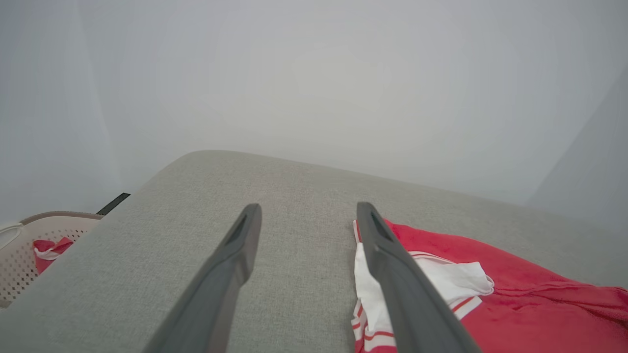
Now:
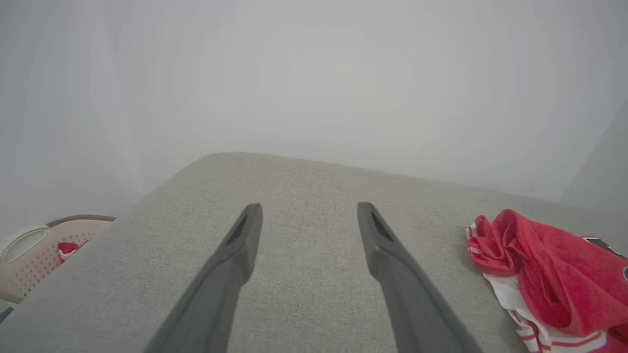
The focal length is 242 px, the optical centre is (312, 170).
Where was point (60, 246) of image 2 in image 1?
[35, 243]
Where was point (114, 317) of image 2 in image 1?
[100, 329]
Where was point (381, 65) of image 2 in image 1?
[366, 67]
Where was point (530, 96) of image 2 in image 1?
[506, 103]
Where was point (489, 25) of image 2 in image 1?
[472, 33]
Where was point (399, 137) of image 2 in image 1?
[381, 137]
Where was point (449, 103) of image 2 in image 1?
[429, 107]
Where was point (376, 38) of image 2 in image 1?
[362, 41]
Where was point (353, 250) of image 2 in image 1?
[332, 258]
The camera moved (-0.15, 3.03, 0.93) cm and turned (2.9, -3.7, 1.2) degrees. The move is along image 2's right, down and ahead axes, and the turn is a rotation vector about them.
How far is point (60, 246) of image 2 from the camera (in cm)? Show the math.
Match in image 1: (35, 243)
Lens distortion: too large to triangulate
Depth by eye ≈ 57.0 cm
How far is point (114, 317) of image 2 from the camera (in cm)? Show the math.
Match in image 1: (100, 329)
Lens distortion: too large to triangulate
Depth by eye ≈ 20.6 cm
